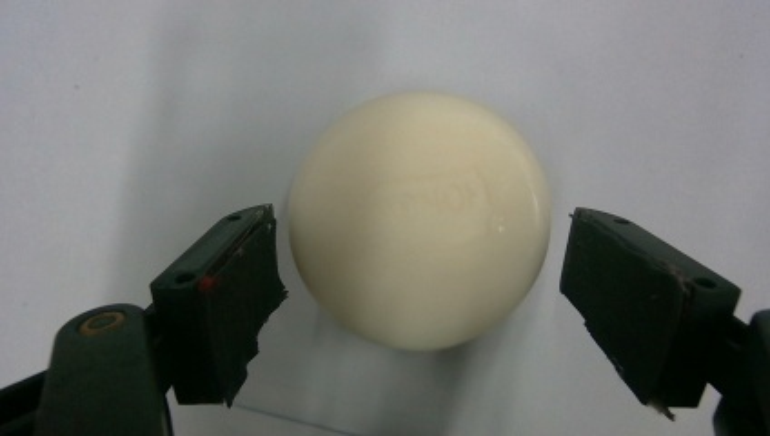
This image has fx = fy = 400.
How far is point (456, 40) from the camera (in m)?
0.12
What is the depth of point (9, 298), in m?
0.14
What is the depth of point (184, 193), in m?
0.13
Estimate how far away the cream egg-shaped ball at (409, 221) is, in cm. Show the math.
True size ≈ 6.2 cm
Edge pixels: (289, 221), (549, 221)
Apparent size = 549 - 289 = 260 px
Distance from the camera = focal length × true size / apparent size = 400 × 6.2 / 260 = 9.5 cm
